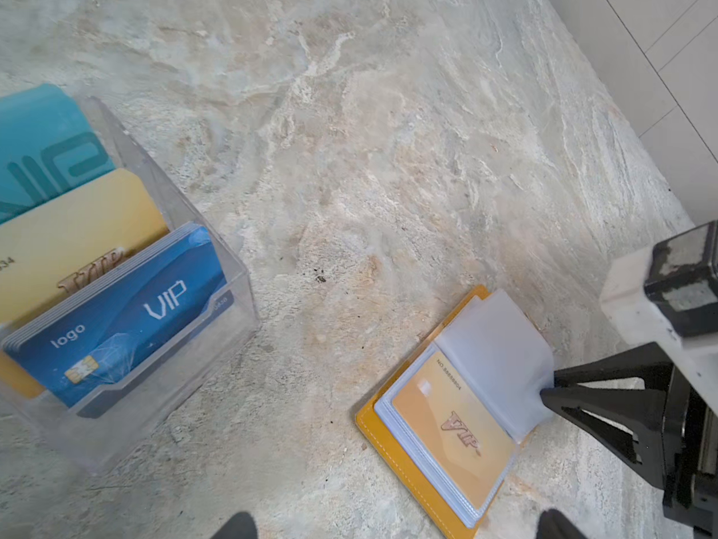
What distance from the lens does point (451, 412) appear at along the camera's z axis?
250 mm

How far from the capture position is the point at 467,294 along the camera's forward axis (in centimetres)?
31.1

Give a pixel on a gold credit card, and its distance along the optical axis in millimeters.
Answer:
(453, 426), 246 millimeters

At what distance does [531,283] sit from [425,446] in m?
0.195

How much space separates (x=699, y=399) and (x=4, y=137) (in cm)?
33.1

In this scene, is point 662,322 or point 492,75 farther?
point 492,75

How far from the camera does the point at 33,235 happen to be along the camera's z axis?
16.8 cm

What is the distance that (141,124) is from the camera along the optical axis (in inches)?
11.10

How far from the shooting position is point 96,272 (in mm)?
184

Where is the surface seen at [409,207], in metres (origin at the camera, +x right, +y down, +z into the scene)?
(0.045, -0.048, 0.338)

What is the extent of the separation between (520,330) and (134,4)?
375mm

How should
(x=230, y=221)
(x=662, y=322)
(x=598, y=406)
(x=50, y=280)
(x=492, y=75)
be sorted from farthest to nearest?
(x=492, y=75), (x=230, y=221), (x=598, y=406), (x=50, y=280), (x=662, y=322)

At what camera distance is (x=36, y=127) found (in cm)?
18.0

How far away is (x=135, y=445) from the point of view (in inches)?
7.63

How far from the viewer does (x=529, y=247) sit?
0.376 meters

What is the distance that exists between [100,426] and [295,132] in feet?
0.763

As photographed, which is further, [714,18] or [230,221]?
[714,18]

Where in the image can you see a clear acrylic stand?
(205, 354)

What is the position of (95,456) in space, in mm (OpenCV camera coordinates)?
(-121, 82, 183)
